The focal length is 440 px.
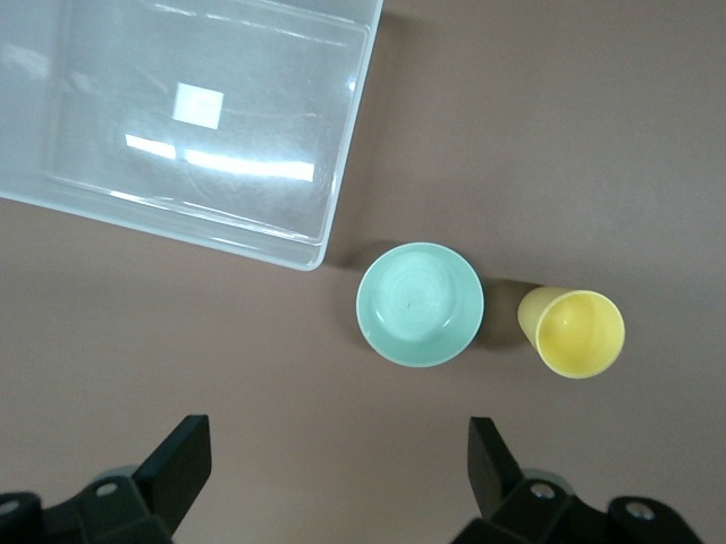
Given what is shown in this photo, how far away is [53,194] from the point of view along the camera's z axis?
0.409 m

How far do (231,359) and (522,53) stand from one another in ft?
1.395

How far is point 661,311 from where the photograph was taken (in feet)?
1.490

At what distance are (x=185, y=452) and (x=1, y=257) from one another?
471 millimetres

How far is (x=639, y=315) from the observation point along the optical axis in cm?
45.5

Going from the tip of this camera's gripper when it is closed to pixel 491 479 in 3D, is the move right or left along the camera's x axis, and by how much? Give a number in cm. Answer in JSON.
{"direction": "right", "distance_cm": 4.5}

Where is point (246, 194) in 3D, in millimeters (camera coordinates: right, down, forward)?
(-121, -83, 443)

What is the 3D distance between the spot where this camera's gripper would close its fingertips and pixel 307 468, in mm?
364

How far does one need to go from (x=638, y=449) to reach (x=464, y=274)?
283mm

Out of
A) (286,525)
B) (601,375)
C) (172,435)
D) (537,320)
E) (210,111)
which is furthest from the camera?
(286,525)

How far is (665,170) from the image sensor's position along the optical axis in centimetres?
43.1

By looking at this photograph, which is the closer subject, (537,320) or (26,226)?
(537,320)

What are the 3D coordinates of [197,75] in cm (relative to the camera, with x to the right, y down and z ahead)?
(-16.4, -19.7, 42.5)

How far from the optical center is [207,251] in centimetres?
45.4

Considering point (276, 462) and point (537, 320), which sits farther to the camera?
point (276, 462)

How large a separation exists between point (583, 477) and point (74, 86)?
0.673 meters

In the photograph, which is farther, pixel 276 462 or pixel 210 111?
pixel 276 462

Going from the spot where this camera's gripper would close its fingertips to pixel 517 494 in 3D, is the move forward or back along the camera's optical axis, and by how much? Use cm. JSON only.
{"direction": "back", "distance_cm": 6.1}

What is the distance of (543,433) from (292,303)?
0.308 m

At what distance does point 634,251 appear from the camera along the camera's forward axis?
17.51 inches

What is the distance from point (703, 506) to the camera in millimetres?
487

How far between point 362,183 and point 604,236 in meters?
0.250

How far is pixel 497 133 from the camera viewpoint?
1.407ft

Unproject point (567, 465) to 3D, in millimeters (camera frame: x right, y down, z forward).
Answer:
(223, 209, 483)

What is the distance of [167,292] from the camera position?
461 millimetres

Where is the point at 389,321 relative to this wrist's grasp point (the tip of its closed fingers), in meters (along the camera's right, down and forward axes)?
(0.034, -0.016, 0.298)

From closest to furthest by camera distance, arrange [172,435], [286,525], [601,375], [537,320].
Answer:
[172,435]
[537,320]
[601,375]
[286,525]
